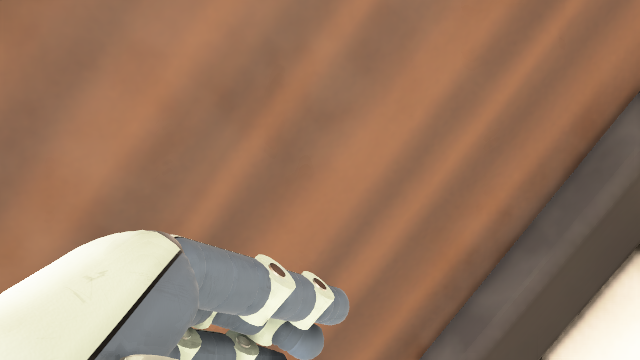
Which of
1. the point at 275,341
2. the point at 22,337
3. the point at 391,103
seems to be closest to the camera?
the point at 22,337

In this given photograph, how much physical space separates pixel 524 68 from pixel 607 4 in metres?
0.06

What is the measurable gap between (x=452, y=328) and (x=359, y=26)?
8.12 inches

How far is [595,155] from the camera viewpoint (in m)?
0.35

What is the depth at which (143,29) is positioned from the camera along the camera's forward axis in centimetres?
23.2

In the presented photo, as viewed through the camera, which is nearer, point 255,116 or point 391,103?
point 255,116

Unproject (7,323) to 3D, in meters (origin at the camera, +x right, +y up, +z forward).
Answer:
(-0.039, -0.018, 0.073)

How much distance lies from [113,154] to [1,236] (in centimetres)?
5.8

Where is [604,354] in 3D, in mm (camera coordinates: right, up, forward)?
(172, -105, 356)

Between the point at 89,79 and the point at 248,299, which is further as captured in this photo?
the point at 89,79

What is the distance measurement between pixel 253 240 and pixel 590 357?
224 mm

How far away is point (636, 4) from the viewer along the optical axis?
0.32m

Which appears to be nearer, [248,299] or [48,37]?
[248,299]

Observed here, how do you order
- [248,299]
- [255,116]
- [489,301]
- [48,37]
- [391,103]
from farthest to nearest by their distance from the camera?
[489,301]
[391,103]
[255,116]
[48,37]
[248,299]

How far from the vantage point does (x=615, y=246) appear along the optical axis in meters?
0.35

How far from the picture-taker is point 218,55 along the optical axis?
24.7 centimetres

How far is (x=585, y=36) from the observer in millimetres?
314

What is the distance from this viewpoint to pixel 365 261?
32.7cm

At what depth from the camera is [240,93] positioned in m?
0.26

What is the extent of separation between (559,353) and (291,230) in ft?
0.67

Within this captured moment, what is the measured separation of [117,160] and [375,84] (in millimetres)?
122

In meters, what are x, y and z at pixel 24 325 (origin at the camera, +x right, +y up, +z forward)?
(-0.037, -0.018, 0.074)

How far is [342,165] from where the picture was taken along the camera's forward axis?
0.29 meters
